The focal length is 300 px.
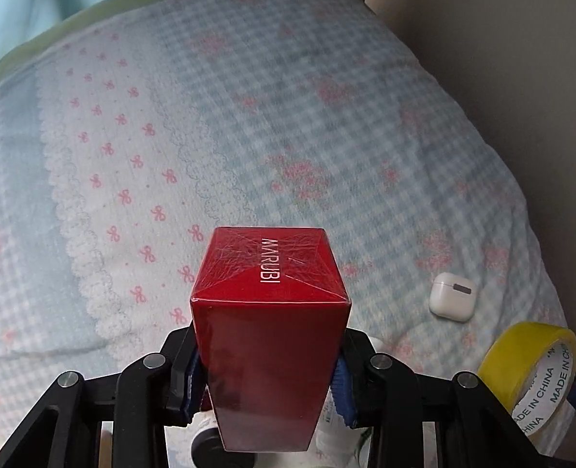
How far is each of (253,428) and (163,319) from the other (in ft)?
0.562

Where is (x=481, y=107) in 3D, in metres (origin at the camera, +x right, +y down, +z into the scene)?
(0.382, -0.243, 0.452)

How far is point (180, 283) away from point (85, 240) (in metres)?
0.110

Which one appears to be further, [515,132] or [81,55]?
[515,132]

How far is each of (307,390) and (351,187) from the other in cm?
23.7

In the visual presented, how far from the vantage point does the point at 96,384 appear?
65 mm

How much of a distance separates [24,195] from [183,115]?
211 millimetres

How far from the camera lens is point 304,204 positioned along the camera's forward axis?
0.943 ft

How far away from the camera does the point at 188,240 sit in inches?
10.38

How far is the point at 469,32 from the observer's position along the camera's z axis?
0.379 metres

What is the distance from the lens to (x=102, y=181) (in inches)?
10.23

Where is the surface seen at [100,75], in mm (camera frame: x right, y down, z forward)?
(-234, -203, 284)

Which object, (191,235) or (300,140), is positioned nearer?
(191,235)

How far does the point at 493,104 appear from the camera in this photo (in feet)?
1.386

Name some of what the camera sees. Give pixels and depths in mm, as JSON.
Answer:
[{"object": "red MARUBI box", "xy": [269, 322], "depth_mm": 77}, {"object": "white earbud case", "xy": [452, 302], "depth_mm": 274}]

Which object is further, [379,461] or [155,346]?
[155,346]

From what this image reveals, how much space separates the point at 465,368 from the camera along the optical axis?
0.270 meters

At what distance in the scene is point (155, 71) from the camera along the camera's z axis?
29.6 centimetres
